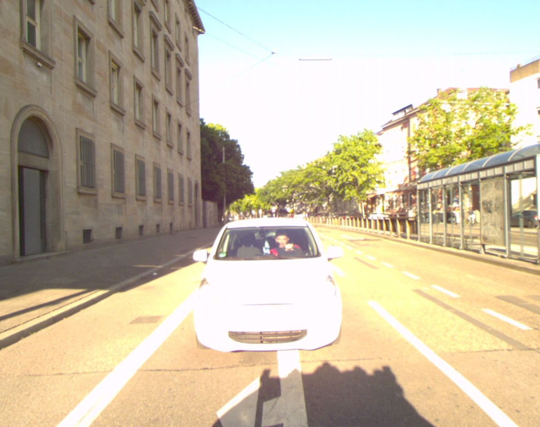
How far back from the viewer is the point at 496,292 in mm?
7958

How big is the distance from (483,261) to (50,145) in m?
14.1

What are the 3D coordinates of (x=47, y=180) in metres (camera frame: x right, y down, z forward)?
(-7.54, -1.10, 14.28)

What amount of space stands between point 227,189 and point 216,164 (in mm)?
3618

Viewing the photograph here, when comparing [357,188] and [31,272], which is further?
[357,188]

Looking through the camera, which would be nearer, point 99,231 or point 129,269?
point 129,269

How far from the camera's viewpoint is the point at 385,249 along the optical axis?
16756 millimetres

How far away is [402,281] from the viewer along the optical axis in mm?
9615

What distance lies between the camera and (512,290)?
26.7 ft

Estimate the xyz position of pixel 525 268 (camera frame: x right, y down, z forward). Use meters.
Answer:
(6.09, 1.32, 9.92)

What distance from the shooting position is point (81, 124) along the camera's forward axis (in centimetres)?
1636

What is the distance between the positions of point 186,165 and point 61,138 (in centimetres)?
2057

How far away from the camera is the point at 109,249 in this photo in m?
18.3

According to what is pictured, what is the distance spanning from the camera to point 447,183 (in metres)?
14.8

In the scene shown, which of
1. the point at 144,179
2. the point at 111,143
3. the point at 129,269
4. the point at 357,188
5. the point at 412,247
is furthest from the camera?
the point at 357,188

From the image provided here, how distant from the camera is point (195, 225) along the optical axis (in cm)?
3791

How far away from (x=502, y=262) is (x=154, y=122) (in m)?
21.3

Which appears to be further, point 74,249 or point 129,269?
point 74,249

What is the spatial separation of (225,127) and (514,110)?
36.8 metres

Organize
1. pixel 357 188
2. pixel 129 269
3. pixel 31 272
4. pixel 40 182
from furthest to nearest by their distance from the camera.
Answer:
pixel 357 188 > pixel 40 182 > pixel 129 269 > pixel 31 272

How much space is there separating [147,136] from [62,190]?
34.7 feet

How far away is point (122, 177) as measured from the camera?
66.3 feet

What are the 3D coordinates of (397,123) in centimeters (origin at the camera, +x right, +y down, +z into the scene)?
(1993, -1414, 6595)
